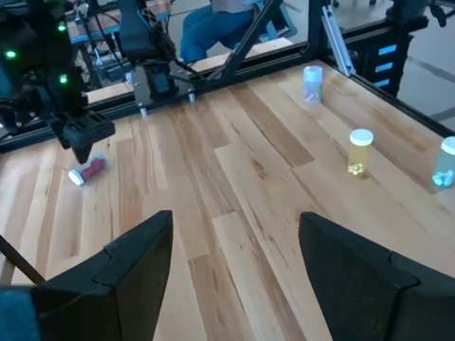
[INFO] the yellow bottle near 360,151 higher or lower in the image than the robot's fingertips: higher
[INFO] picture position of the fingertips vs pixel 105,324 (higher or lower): higher
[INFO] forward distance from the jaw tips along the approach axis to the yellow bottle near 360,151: 28 centimeters
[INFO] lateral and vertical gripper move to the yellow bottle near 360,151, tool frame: 18 centimeters to the right, then 5 centimeters down
